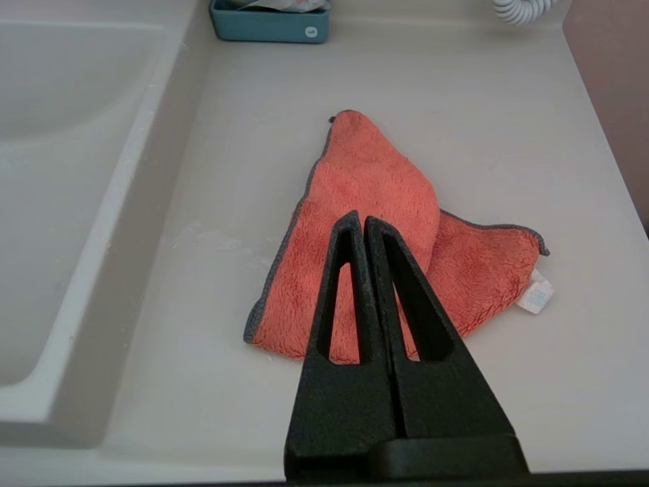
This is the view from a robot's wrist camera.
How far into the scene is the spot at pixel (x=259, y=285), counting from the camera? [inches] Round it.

12 in

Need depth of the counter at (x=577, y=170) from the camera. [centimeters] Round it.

35 cm

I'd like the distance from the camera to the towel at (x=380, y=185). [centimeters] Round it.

30 cm

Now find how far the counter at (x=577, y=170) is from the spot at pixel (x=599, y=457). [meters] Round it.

0.22 m

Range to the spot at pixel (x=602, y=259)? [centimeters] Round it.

31 cm

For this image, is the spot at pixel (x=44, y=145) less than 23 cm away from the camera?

No

